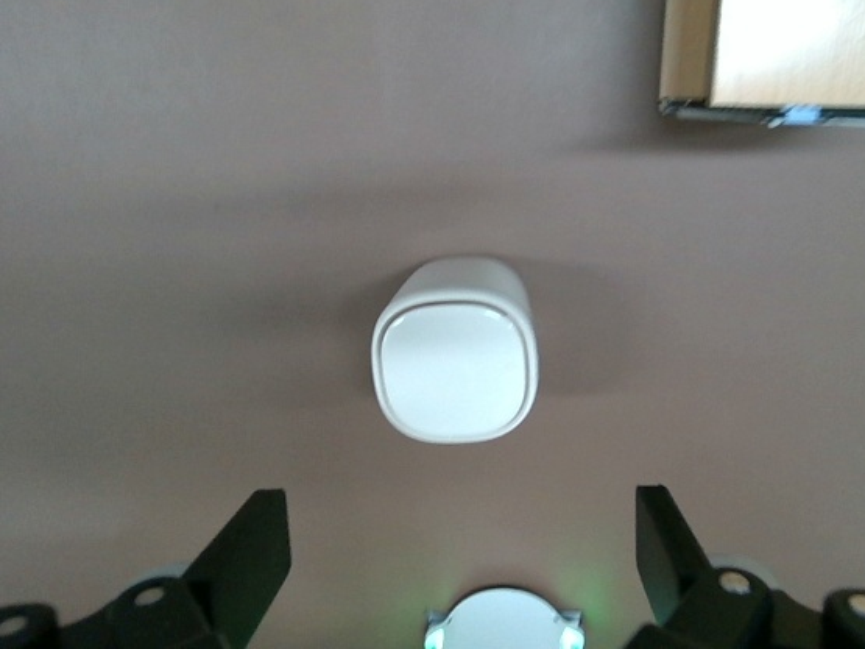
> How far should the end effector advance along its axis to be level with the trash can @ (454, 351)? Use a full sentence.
For the fingertips to be even with the trash can @ (454, 351), the arm must advance 32 centimetres.
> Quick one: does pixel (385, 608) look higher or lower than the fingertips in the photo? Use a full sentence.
In the photo, pixel (385, 608) appears lower than the fingertips.
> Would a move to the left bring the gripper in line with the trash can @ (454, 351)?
yes
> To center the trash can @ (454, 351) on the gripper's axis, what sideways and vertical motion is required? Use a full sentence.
The alignment correction needed for the trash can @ (454, 351) in gripper coordinates is 3 centimetres to the left and 5 centimetres down.
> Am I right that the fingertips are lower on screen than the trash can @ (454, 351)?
Yes.
